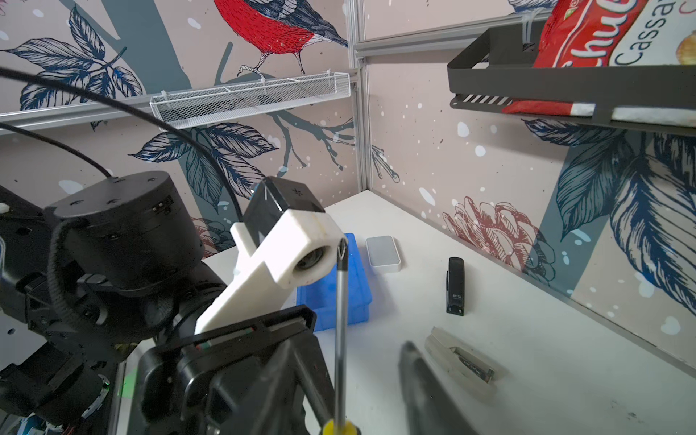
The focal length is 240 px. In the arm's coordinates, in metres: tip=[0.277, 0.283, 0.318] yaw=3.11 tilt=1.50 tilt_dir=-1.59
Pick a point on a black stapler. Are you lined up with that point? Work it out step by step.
Black stapler: at (456, 285)
Where the gripper would land, going straight down: below the picture
Gap right in the picture: about 0.190 m
Gap up in the picture: about 0.277 m
Picture right, in the arm's axes = (cos(yaw), sin(yaw)) = (cos(3.11), sin(3.11)) = (-1.000, 0.032)
Picture up, in the arm's axes = (-sin(yaw), cos(yaw)) = (-0.032, -1.000)
Move = gap right * picture right + gap up * picture up = 0.190 * (-1.000, 0.032) + 0.277 * (-0.032, -1.000) = (-0.199, -0.271) m
New position = tip + move = (0.277, 0.283) + (-0.199, -0.271) = (0.078, 0.012) m
Distance to move = sqrt((-0.199)^2 + (-0.271)^2) = 0.336 m
Lined up (within 0.02 m)? 0.336 >= 0.02, so no
